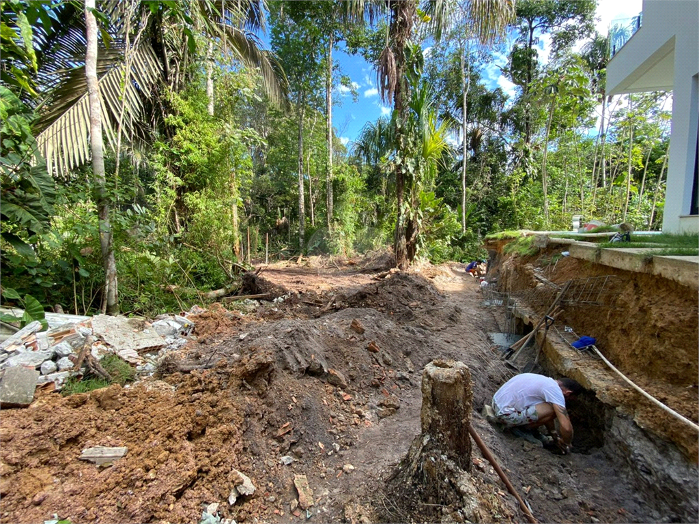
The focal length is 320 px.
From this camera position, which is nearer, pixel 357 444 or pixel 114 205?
pixel 357 444

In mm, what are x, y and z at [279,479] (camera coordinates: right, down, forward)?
(-493, 1537, 2271)

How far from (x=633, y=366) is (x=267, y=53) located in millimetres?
11185

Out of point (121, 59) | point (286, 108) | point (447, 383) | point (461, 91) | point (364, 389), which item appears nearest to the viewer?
point (447, 383)

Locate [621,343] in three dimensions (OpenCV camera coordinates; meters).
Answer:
(2.75, 0.82, 3.26)

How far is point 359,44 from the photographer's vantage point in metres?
14.7

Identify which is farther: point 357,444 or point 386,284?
point 386,284

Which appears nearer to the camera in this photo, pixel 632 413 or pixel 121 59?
pixel 632 413

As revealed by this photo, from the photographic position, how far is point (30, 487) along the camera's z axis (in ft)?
5.74

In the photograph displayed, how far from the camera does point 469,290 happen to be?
901 cm

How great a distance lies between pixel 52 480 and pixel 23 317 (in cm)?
190

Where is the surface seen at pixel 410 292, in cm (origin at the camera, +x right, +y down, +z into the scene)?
(131, 65, 689)

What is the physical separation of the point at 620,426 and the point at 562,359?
92 cm

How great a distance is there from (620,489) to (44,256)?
623 cm

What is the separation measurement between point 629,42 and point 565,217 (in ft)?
17.4

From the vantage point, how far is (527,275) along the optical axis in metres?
6.11

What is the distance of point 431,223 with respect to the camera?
10703 millimetres

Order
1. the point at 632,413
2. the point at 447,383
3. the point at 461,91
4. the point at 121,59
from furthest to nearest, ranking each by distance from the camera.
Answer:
the point at 461,91 > the point at 121,59 > the point at 632,413 > the point at 447,383

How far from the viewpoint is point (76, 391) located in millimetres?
2621

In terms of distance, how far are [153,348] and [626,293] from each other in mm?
5012

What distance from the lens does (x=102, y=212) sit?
379 cm

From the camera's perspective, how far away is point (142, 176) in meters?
10.6

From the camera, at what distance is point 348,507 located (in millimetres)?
2012
